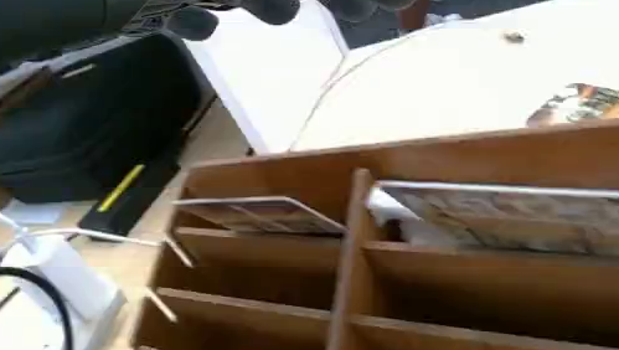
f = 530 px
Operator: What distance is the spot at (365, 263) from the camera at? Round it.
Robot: 17 centimetres
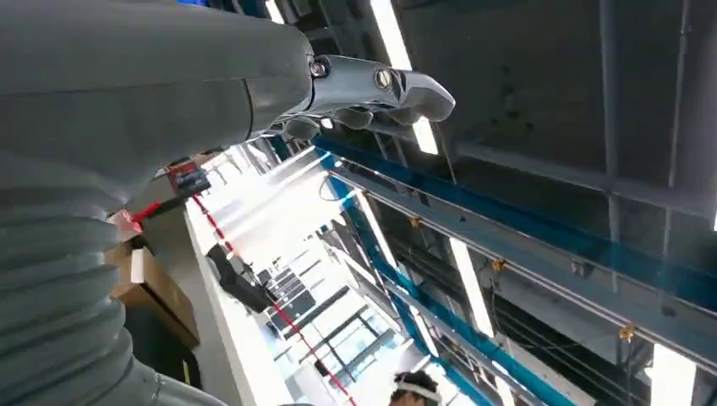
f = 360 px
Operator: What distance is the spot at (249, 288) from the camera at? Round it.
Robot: 78 centimetres
